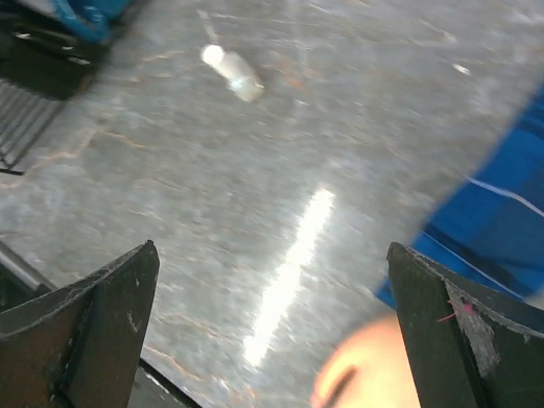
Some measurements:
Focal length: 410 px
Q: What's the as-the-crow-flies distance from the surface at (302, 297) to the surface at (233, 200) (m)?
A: Somewhere around 0.106 meters.
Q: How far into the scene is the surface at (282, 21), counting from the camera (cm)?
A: It's roughly 36.9 centimeters from the lens.
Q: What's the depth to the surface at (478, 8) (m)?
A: I'd say 0.304 meters.
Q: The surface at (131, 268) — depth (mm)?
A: Around 124 millimeters.
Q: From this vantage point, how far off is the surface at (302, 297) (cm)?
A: Maybe 33.9 centimeters.
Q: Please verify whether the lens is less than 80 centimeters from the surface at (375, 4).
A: yes
